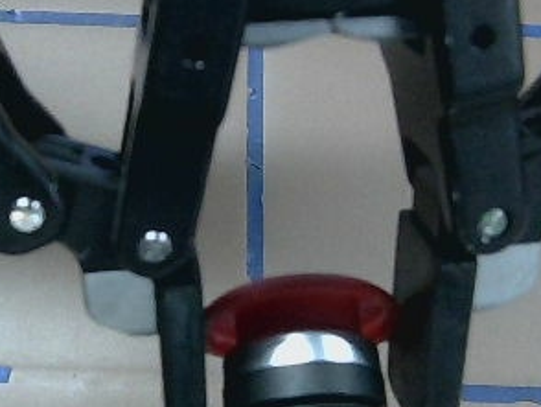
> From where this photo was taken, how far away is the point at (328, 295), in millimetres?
159mm
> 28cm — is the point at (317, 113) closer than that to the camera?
no
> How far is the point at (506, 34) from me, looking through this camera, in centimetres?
12.4cm
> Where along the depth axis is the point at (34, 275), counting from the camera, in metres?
0.493m
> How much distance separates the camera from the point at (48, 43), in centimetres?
56.1cm
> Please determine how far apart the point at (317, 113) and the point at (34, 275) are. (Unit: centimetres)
20.4cm
